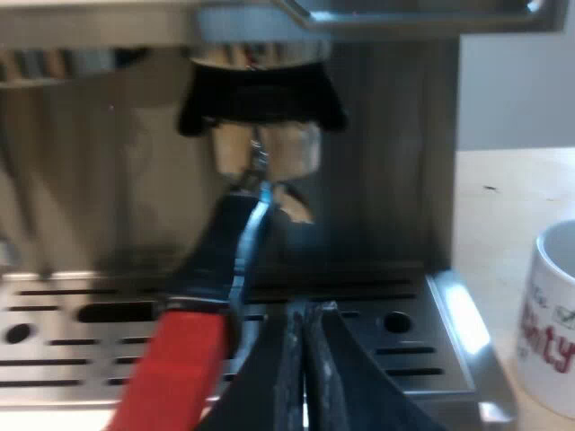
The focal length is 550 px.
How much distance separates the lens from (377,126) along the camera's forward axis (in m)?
0.327

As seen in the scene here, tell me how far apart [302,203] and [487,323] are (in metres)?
0.188

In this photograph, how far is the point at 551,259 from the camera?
339mm

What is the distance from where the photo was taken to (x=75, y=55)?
231mm

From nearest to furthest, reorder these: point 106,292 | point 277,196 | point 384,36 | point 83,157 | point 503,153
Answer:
point 384,36 → point 277,196 → point 83,157 → point 106,292 → point 503,153

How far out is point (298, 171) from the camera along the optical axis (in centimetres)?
26.8

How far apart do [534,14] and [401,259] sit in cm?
20.2

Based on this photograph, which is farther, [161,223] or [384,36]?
[161,223]

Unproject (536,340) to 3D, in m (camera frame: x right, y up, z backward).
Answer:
(0.142, -0.068, -0.326)

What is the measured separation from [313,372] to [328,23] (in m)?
0.129

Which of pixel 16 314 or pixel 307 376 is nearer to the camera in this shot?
pixel 307 376

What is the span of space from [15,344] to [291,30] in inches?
9.60

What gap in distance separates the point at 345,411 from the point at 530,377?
30.5 centimetres

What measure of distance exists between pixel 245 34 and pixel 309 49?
6.4 centimetres

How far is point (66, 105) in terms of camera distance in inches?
12.56

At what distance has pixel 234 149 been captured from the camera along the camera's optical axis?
0.260 metres

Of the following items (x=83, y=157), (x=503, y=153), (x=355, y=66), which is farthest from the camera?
(x=503, y=153)

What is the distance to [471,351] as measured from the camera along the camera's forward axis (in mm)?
303

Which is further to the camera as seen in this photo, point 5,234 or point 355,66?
point 5,234

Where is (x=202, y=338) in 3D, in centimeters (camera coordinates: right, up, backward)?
(-2.8, -3.4, -16.7)

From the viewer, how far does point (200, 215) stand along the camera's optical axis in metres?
0.352

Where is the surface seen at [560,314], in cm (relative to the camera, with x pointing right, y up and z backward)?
(14.5, -4.9, -30.3)

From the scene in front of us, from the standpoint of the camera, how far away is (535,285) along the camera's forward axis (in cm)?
31.9
